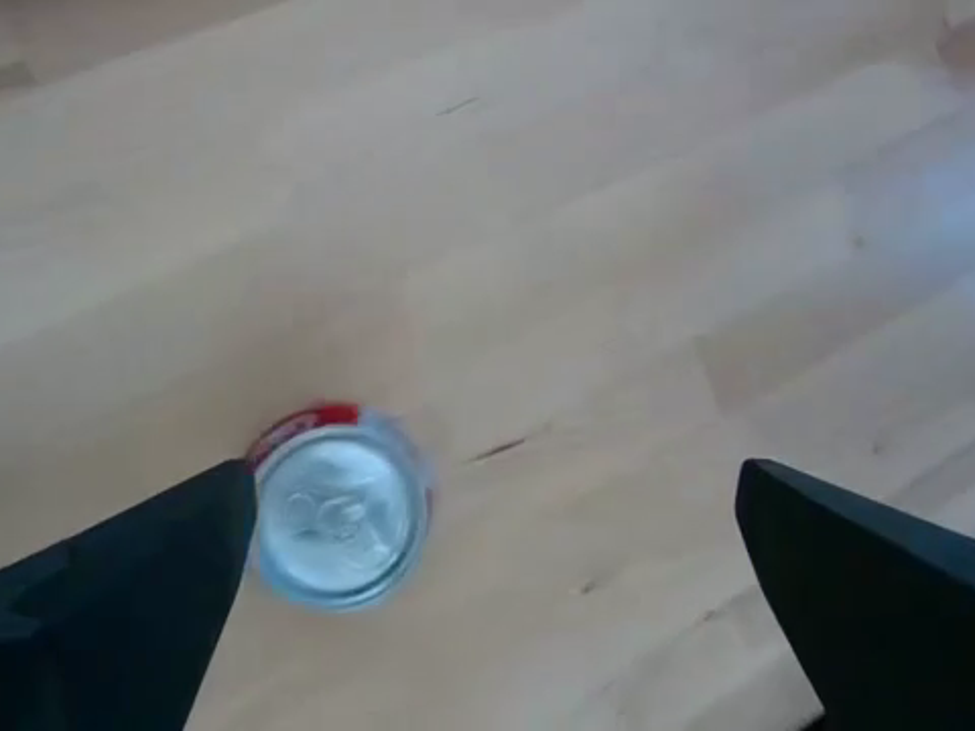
How far does the hand have to reach forward to get level with the can at pixel column 344, row 476? Answer in inches. Roughly is fine. Number only.
3
left or right for the can at pixel column 344, row 476
left
